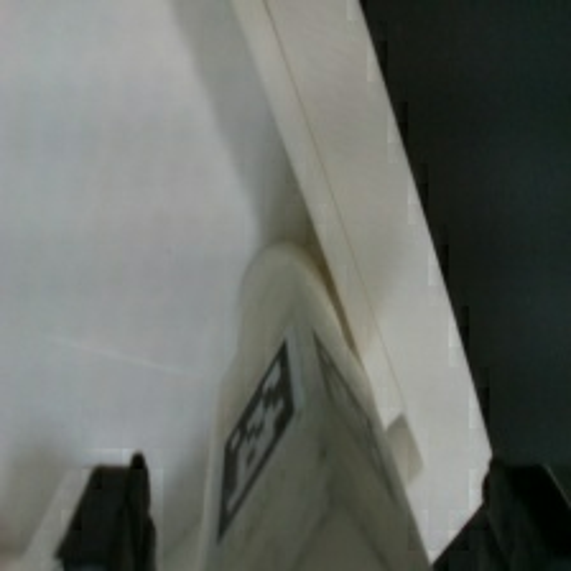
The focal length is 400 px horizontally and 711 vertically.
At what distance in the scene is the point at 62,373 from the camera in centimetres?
13.7

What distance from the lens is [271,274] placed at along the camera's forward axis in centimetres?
12.3

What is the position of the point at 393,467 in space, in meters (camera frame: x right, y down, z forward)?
(0.023, 0.023, 0.089)

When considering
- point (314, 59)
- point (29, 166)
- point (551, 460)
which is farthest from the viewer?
point (551, 460)

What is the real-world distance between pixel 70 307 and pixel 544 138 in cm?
16.7

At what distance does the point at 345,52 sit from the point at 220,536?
0.238 feet

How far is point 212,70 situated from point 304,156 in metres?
0.039

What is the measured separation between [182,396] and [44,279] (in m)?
0.049

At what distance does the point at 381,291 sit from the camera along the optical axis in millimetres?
116

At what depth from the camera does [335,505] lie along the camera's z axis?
0.165 feet

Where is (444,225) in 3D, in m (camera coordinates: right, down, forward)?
(0.056, -0.011, 0.145)

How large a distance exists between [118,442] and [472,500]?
12.1 centimetres

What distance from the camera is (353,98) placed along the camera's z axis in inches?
4.19

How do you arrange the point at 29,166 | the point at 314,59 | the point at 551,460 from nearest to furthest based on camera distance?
the point at 314,59, the point at 29,166, the point at 551,460

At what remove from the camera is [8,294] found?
131 mm

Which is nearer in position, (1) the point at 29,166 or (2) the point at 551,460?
(1) the point at 29,166

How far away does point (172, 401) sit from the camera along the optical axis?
0.143 m

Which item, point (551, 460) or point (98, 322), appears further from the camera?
point (551, 460)

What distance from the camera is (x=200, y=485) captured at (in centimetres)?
14.9

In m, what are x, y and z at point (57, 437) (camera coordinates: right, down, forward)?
(-0.081, 0.031, 0.140)

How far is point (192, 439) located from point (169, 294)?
3.2cm

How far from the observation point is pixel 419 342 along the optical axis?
0.392 ft
